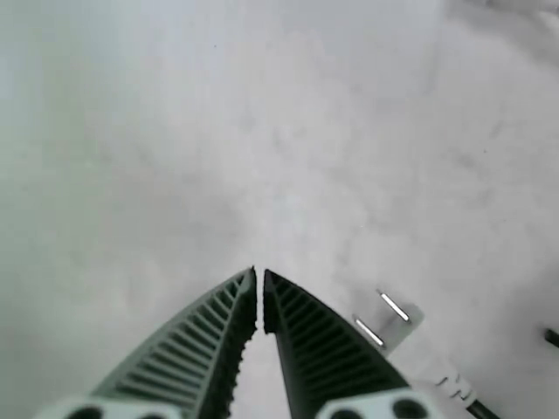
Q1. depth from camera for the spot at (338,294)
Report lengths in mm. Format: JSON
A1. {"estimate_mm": 136}

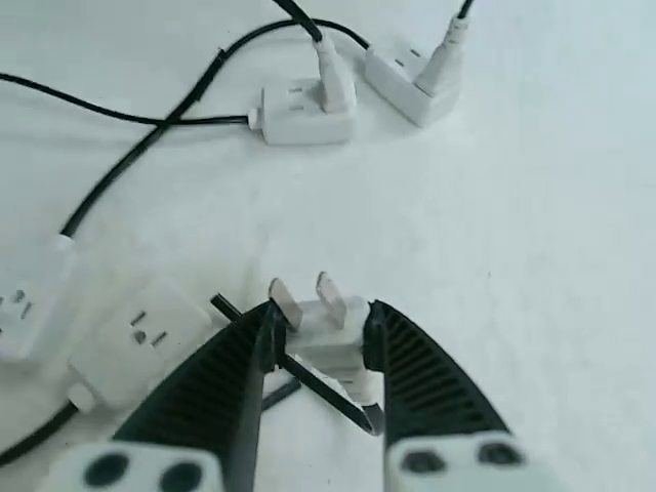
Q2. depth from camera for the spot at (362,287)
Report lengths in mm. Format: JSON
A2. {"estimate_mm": 214}

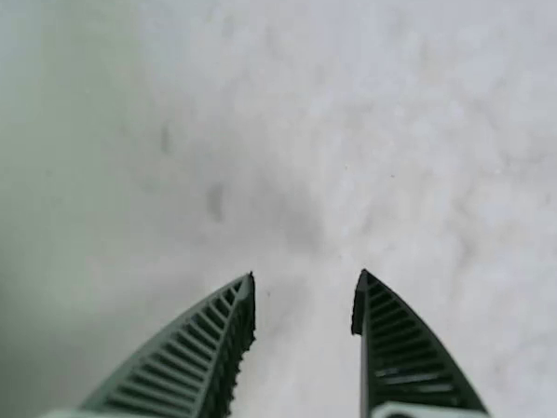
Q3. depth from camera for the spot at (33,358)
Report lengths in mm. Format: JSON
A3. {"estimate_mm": 145}

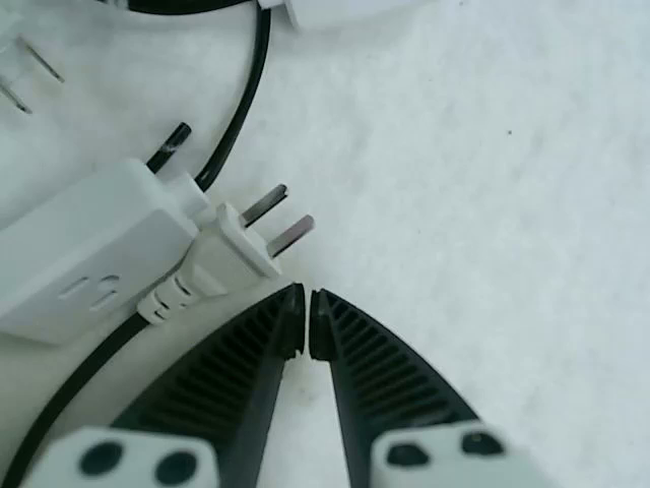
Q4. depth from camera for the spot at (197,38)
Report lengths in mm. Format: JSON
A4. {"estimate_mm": 143}

